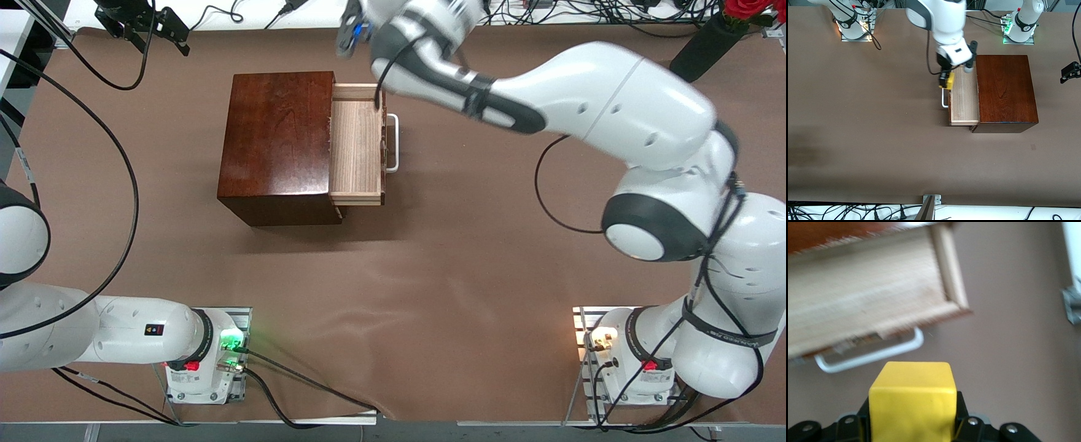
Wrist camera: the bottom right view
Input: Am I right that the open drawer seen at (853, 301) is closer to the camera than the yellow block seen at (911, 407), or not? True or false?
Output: False.
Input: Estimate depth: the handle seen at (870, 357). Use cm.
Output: The picture puts the handle seen at (870, 357) at a depth of 48.7 cm.
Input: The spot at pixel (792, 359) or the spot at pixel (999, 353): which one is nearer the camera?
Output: Between the spot at pixel (792, 359) and the spot at pixel (999, 353), the lens is nearest to the spot at pixel (792, 359).
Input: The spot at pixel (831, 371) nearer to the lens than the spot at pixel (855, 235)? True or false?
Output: False.
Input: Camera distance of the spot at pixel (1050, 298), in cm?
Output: Measured from the camera, the spot at pixel (1050, 298) is 57.2 cm away.
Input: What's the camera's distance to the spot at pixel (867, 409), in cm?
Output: Along the camera's viewing axis, the spot at pixel (867, 409) is 13.0 cm out.
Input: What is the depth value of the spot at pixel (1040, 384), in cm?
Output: In camera coordinates, the spot at pixel (1040, 384) has a depth of 58.9 cm.
